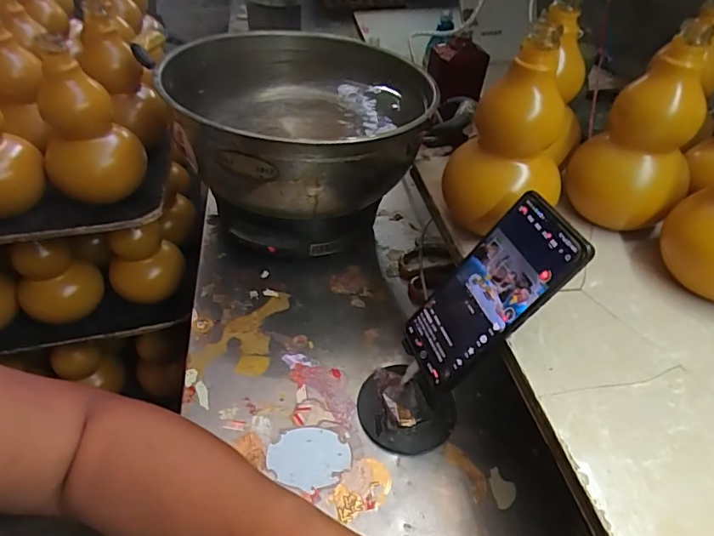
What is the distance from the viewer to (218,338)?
0.505 meters

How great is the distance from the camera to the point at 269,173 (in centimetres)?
46.3

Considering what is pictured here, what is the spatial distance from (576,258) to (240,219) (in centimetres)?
37.1

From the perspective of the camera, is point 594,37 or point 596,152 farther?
point 594,37

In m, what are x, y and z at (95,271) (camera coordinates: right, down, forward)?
(-0.350, 0.005, 0.648)

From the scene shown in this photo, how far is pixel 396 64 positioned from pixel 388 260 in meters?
0.249

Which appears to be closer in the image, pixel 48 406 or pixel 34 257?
pixel 48 406

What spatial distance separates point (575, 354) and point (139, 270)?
1.781 feet

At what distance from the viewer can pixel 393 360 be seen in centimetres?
49.0

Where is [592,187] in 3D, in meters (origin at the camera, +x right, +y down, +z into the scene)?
(0.220, -0.075, 0.451)

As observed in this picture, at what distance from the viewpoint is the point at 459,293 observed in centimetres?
39.5

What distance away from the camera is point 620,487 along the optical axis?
28.5 centimetres

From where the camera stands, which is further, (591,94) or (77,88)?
(591,94)

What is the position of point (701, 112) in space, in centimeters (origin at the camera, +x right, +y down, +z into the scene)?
(28.3, -12.7, 39.7)

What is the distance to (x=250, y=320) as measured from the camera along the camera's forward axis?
52.3cm

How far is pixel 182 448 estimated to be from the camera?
0.948 feet

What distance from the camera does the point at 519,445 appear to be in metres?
0.436

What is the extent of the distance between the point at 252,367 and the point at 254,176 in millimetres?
188

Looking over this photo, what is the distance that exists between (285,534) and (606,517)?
7.09 inches

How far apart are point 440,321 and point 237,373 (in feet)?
0.686

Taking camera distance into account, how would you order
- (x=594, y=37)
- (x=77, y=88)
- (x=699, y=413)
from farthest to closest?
(x=594, y=37), (x=77, y=88), (x=699, y=413)

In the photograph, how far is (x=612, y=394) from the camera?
1.093 feet

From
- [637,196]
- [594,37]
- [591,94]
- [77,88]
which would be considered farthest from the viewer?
[591,94]
